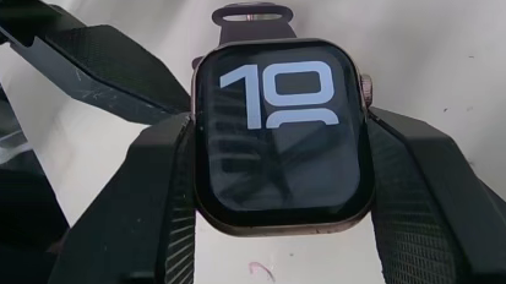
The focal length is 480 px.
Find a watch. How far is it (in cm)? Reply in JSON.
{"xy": [281, 100], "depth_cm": 9.6}
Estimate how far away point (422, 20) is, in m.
0.150
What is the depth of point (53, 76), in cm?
13.4
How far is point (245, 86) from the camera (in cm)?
9.7
